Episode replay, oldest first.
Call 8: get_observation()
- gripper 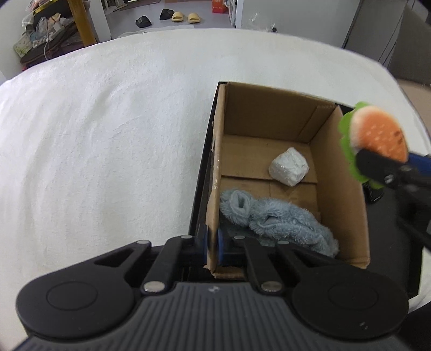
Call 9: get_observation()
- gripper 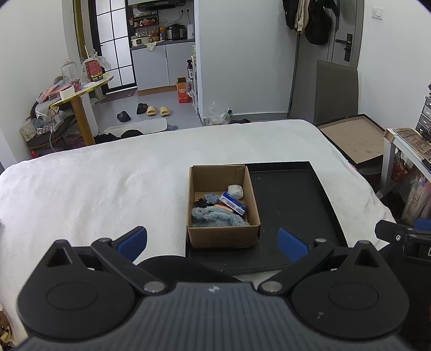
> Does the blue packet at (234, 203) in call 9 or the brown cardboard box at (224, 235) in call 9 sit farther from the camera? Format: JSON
{"estimate": "blue packet"}
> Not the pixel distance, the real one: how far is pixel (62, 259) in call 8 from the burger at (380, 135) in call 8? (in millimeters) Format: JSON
{"estimate_mm": 382}
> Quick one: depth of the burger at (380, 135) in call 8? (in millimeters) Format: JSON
{"estimate_mm": 96}
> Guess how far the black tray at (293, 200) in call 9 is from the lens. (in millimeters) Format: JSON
{"estimate_mm": 554}
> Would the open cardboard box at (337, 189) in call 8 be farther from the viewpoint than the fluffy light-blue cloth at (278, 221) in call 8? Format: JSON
{"estimate": true}
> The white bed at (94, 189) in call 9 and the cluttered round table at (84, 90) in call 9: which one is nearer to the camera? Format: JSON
{"estimate": "white bed"}
